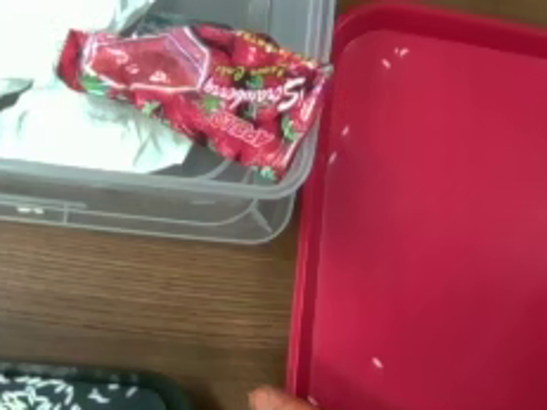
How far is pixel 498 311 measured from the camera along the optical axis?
1.456 feet

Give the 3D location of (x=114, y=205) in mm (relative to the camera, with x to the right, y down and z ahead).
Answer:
(-81, -1, 409)

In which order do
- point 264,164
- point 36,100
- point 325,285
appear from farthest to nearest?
point 325,285, point 36,100, point 264,164

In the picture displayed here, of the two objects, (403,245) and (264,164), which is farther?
(403,245)

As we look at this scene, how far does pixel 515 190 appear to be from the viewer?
1.500 feet

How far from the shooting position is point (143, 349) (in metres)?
0.408

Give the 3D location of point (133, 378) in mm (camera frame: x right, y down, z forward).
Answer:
(-69, 85, 401)

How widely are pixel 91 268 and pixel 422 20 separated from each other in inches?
9.35

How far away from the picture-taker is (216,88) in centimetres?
35.4

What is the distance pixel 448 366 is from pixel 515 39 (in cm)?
20.3

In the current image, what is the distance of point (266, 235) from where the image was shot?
0.423m

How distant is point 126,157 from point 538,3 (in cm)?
28.4

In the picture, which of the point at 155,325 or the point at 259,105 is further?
the point at 155,325

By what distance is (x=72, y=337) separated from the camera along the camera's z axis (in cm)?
40.3

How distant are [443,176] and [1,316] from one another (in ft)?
0.821

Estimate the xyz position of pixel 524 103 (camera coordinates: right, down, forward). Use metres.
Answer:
(0.158, -0.064, 0.467)

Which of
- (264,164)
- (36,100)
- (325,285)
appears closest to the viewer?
(264,164)

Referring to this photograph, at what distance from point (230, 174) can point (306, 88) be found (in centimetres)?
9.9

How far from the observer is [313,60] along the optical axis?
0.330 meters

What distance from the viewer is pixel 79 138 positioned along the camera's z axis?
0.394 meters

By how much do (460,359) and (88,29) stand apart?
267mm

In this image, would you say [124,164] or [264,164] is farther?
[124,164]

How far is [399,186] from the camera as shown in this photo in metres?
0.444
